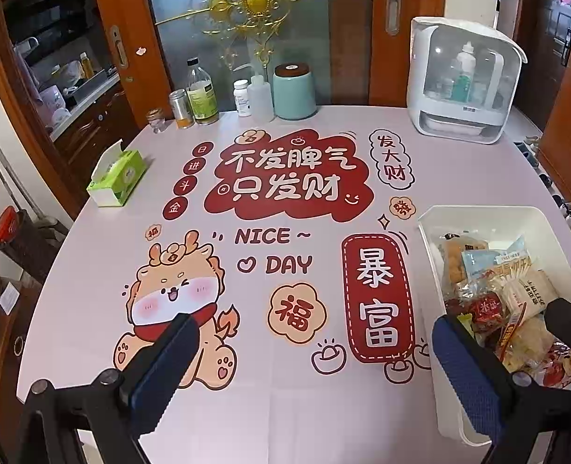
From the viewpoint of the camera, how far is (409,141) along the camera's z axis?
61.2 cm

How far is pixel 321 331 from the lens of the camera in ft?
1.190

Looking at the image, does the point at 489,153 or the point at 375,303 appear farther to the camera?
the point at 489,153

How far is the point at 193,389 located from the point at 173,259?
22.5cm

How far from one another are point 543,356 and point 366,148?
0.535 meters

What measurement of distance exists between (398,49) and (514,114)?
8.624 feet

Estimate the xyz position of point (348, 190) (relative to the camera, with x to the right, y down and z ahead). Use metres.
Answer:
(0.117, -0.078, 0.525)

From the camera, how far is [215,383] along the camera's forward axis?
332 mm

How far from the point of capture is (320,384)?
0.318m

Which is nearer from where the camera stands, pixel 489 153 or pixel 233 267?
pixel 233 267

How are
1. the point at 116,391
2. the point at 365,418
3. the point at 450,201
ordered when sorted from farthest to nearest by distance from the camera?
1. the point at 450,201
2. the point at 365,418
3. the point at 116,391

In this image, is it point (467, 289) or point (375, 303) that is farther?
point (375, 303)

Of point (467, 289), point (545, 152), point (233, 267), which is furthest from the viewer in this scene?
point (545, 152)

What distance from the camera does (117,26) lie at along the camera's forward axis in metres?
0.592

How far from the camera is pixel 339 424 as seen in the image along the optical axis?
0.926 feet

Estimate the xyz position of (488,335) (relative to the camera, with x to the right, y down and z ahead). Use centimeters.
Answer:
(25.9, 13.5, 28.5)

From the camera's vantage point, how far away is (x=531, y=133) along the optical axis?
1.842m

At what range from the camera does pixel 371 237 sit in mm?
450

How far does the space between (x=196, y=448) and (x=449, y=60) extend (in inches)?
33.05

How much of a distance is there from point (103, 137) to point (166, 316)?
157.0 cm

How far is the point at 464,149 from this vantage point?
580 mm

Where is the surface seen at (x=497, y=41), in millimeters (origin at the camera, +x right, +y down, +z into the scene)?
(455, -432, 398)

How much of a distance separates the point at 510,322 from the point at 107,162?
791mm
